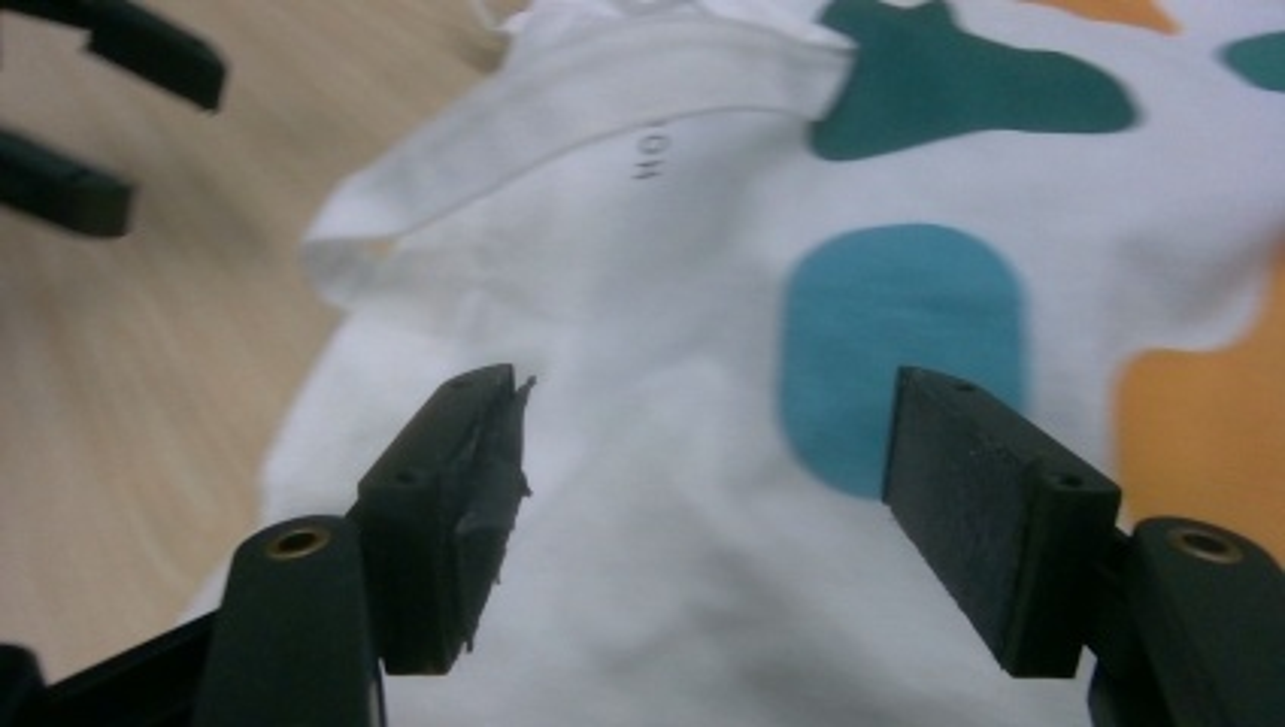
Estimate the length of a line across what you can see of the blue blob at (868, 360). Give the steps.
Real size ≈ 6.1 cm
Edge pixels: (780, 360), (1022, 360)
Apparent size = 1022 − 780 = 242 px
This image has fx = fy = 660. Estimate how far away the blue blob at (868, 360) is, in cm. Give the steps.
Depth = focal length × real size / apparent size = 660 × 6.1 / 242 = 16.6 cm
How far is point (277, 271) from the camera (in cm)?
24.6
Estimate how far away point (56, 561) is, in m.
0.186
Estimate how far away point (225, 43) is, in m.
0.328
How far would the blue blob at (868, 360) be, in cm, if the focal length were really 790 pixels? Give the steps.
Depth = focal length × real size / apparent size = 790 × 6.1 / 242 = 19.9 cm
